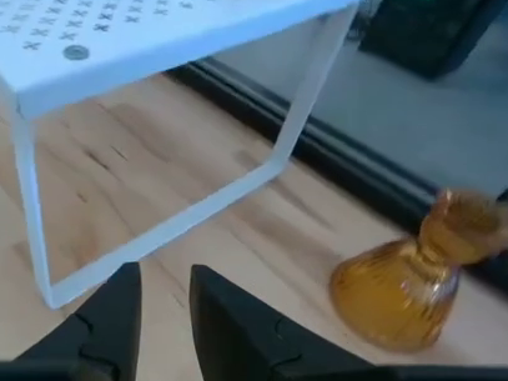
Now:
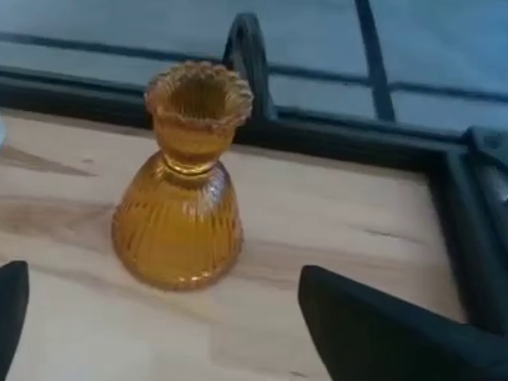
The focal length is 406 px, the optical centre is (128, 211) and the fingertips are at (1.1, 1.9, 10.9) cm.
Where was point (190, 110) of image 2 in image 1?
[462, 223]
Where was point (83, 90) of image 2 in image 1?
[352, 168]
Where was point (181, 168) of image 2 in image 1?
[433, 258]
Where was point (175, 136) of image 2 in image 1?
[440, 233]
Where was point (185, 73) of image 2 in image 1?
[472, 197]
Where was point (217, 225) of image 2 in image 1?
[425, 317]
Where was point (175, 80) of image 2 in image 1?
[461, 199]
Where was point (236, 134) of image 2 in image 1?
[483, 258]
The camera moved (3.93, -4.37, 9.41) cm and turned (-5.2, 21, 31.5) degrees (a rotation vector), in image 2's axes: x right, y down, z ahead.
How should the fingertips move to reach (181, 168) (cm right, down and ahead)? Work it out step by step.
In image 1: (433, 258)
Lens distortion: small
Corrected for the turn = (433, 258) rotated by (5.2, -21, -31.5) degrees = (226, 114)
Shift in y = 114 − 168 = -54 px
Pixels from centre = 114 − 211 = -97 px
Depth = (focal length × move down − pixels from centre × move ahead) / shift = (406 × (-4.37) − (-97) × 9.41) / (-54) = (-1774.22 − (-912.77)) / (-54) = -861.45 / (-54) = 16.0 cm
Right of the camera = (x − centre x) × depth / focal length = (181 − 128) × 16.0 / 406 = 2.1 cm
Down from the camera = (y − centre y) × depth / focal length = (168 − 211) × 16.0 / 406 = -1.7 cm
Offset = (right, down, depth) − fingertips = (2.1, -1.7, 16.0) − (1.1, 1.9, 10.9) = (1.0, -3.6, 5.1) cm
Between the fingers? no
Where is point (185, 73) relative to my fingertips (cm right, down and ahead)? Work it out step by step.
In image 1: (472, 197)
Lens distortion: too large to triangulate
Estimated depth ≈ 15.3 cm
Right of the camera = (x − centre x) × depth / focal length = (185 − 128) × 15.3 / 406 = 2.1 cm
Down from the camera = (y − centre y) × depth / focal length = (73 − 211) × 15.3 / 406 = -5.2 cm
Offset = (right, down, depth) − fingertips = (2.1, -5.2, 15.3) − (1.1, 1.9, 10.9) = (1.0, -7.1, 4.4) cm
Between the fingers? no
